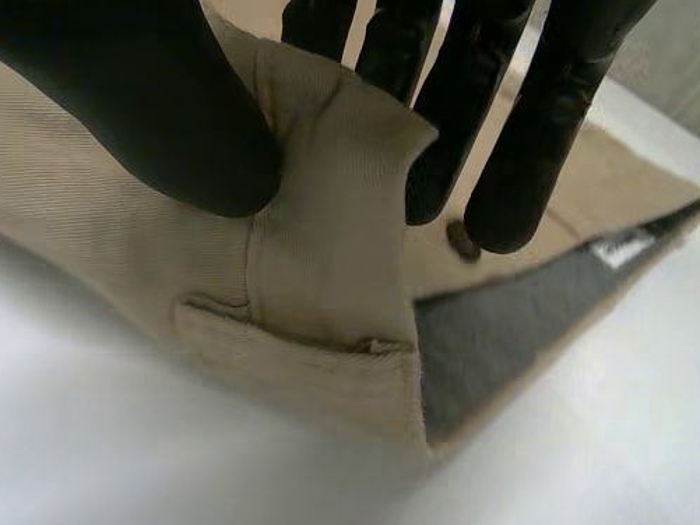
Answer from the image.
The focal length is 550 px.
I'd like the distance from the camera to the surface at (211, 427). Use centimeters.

14.9 centimeters

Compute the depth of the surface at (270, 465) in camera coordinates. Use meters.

0.147 meters

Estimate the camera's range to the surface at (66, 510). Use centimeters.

12.8 centimeters

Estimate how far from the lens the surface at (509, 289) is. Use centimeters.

23.1 centimeters

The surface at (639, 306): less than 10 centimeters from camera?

no

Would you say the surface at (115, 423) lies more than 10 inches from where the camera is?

no

